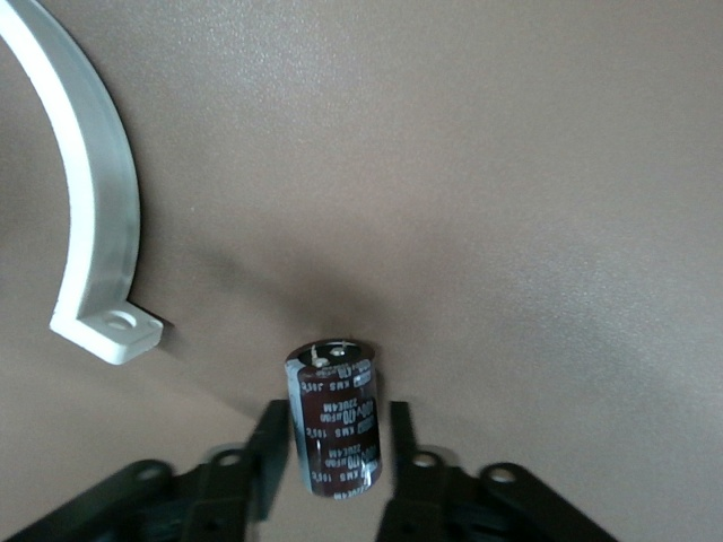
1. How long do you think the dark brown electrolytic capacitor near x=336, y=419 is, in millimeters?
51mm end to end.
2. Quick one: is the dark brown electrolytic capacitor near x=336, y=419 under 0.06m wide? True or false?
True.
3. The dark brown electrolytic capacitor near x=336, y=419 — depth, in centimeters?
Approximately 13.3cm.
